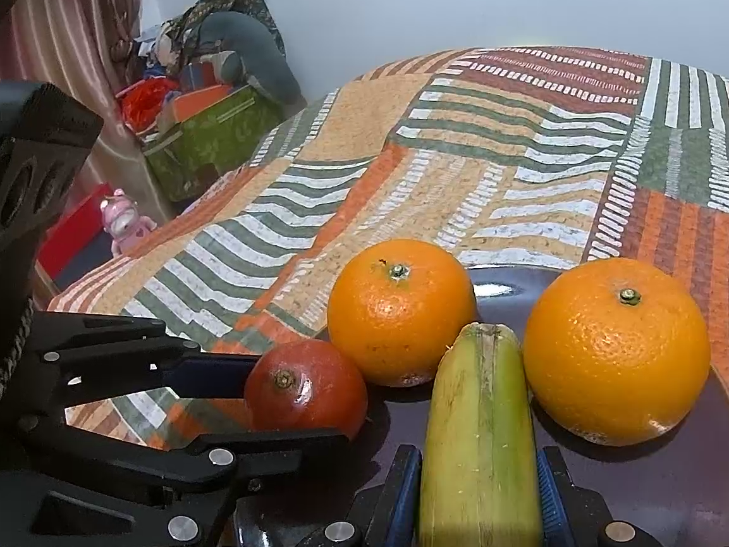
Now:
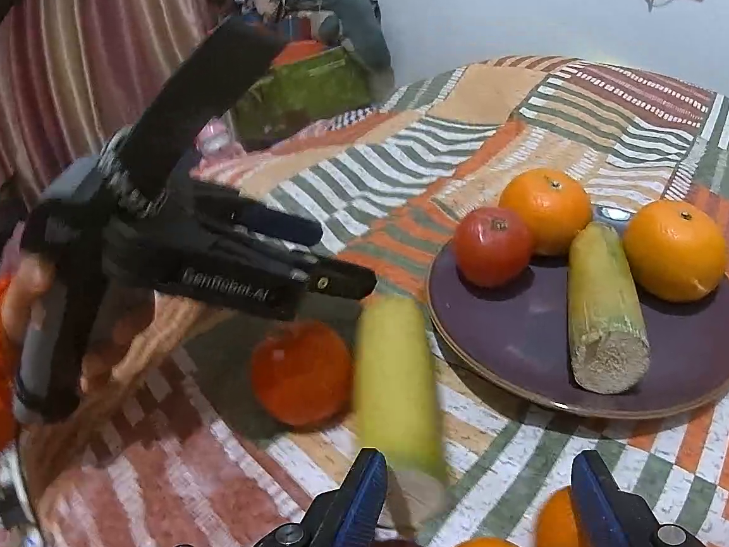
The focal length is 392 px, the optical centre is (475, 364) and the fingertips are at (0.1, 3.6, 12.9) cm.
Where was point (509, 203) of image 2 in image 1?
[331, 321]
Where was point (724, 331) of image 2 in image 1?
[712, 476]
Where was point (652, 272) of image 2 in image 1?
[574, 408]
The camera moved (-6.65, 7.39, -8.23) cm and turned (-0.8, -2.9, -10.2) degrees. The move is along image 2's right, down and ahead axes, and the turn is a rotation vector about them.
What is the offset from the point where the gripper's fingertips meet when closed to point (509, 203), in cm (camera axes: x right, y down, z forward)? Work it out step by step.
Match in image 1: (331, 321)
Lens distortion: small
With the camera's turn undone = (331, 321) rotated by (0.8, 2.9, 10.2) degrees = (363, 293)
Parallax in x = 363 - 509 = -146 px
Pixels from centre = 363 - 475 = -112 px
Depth = (focal length * move right - pixels from centre * move ahead) / parallax = (392 * (-6.65) - (-112) * (-8.23)) / (-146) = (-2606.8 - 921.76) / (-146) = -3528.56 / (-146) = 24.2 cm
Right of the camera: about 2.2 cm
Down from the camera: about -10.6 cm
From the fingertips = (right, down, depth) - fingertips = (2.2, -10.6, 24.2) - (0.1, 3.6, 12.9) = (2.1, -14.2, 11.3) cm
Would closing now pinch that exact spot? no
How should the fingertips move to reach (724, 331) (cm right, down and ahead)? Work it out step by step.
Match in image 1: (712, 476)
Lens distortion: too large to triangulate
Depth: about 19.0 cm
Right of the camera: about 14.2 cm
Down from the camera: about -1.9 cm
From the fingertips = (right, down, depth) - fingertips = (14.2, -1.9, 19.0) - (0.1, 3.6, 12.9) = (14.1, -5.5, 6.1) cm
Would closing now pinch that exact spot? no
